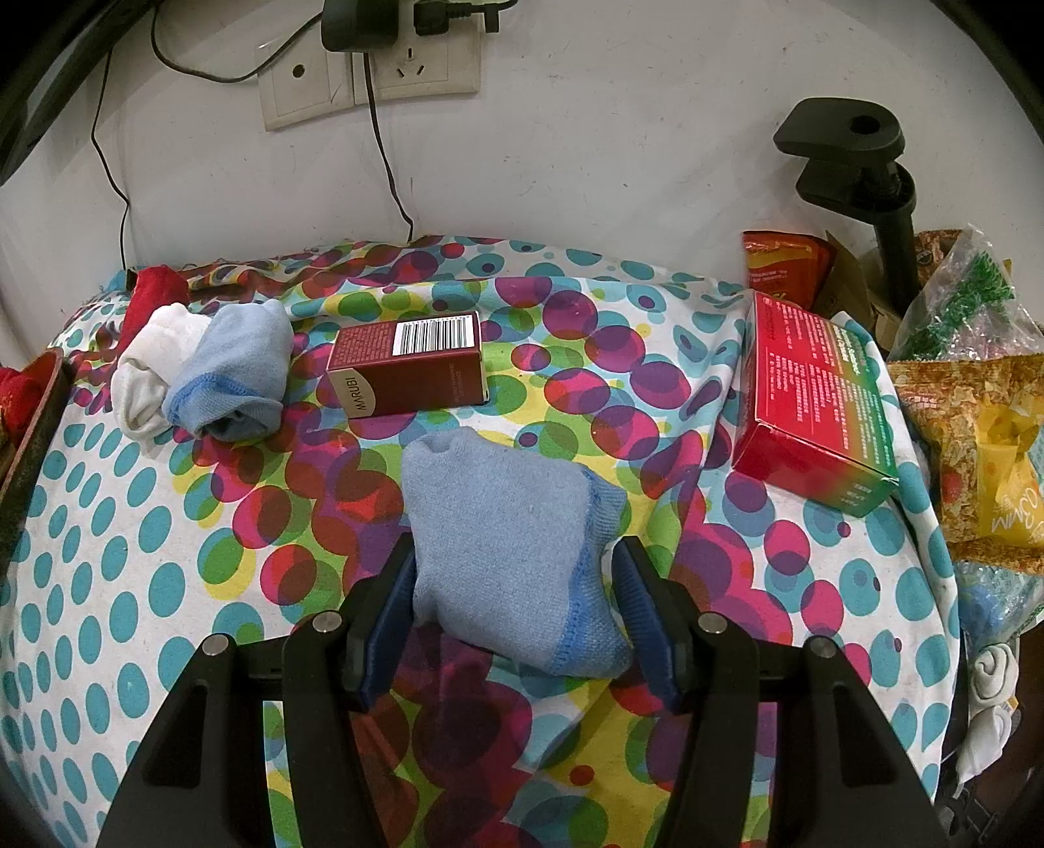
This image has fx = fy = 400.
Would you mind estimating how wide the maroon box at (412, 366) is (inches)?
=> 1.5
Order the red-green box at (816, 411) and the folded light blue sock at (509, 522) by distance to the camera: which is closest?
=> folded light blue sock
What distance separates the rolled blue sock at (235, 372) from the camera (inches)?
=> 5.0
